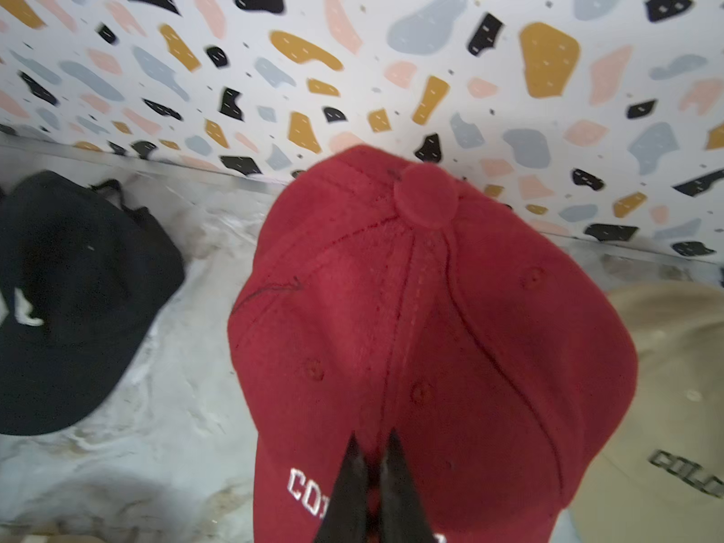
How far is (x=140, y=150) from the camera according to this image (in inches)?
18.50

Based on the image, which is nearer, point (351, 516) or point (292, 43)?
point (351, 516)

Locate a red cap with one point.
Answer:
(415,329)

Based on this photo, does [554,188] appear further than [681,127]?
Yes

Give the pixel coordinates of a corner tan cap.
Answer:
(698, 376)

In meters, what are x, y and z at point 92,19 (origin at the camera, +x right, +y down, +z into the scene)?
(-0.264, -0.231, 0.307)

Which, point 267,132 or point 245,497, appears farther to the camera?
point 267,132

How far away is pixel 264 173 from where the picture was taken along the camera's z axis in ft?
1.434

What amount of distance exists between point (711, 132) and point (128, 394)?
580 mm

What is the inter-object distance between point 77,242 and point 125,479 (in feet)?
0.710

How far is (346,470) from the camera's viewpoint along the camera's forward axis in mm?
75

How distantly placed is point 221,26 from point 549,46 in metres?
0.275

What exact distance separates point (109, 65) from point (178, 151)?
0.112 m

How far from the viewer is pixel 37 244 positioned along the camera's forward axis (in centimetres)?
29.4

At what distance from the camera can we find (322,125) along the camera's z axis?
0.339 metres

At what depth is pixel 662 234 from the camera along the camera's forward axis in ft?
1.096

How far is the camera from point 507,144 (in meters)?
0.292

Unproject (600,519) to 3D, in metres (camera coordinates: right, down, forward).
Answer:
(0.210, 0.202, 0.258)

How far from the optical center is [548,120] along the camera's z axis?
0.260 meters
